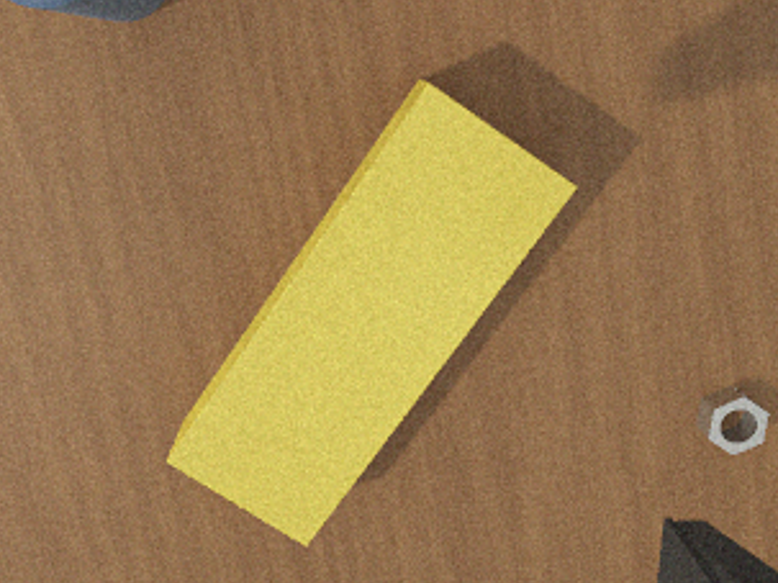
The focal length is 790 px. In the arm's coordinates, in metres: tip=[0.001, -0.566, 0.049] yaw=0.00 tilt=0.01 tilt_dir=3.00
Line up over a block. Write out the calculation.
Block: pixel (368, 312)
Where the gripper would land: (332, 298)
Error right in the picture ≈ 0.011 m
Error up in the picture ≈ -0.004 m
Picture right, in the arm's axes = (cos(yaw), sin(yaw)) = (cos(0.00), sin(0.00)) = (1.000, 0.000)
Picture up, in the arm's axes = (-sin(yaw), cos(yaw)) = (0.000, 1.000)
Move = error right · picture right + error up · picture up = 0.011 · (1.000, 0.000) + (-0.004) · (0.000, 1.000) = (0.011, -0.004) m
Target = tip + move = (0.001, -0.566) + (0.011, -0.004) = (0.012, -0.570) m
Length of the move = √(0.011² + (-0.004)²) = 0.012 m
Lined up already (within 0.02 m)? 0.012 < 0.02, so yes
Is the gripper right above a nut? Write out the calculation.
Nut: pixel (743, 430)
Where the gripper would land: (332, 298)
Error right in the picture ≈ 0.147 m
Error up in the picture ≈ -0.056 m
Picture right, in the arm's axes = (cos(yaw), sin(yaw)) = (cos(0.00), sin(0.00)) = (1.000, 0.000)
Picture up, in the arm's axes = (-sin(yaw), cos(yaw)) = (0.000, 1.000)
Move = error right · picture right + error up · picture up = 0.147 · (1.000, 0.000) + (-0.056) · (0.000, 1.000) = (0.147, -0.056) m
Target = tip + move = (0.001, -0.566) + (0.147, -0.056) = (0.148, -0.622) m
Length of the move = √(0.147² + (-0.056)²) = 0.157 m
Lined up (within 0.02 m)? 0.157 ≥ 0.02, so no
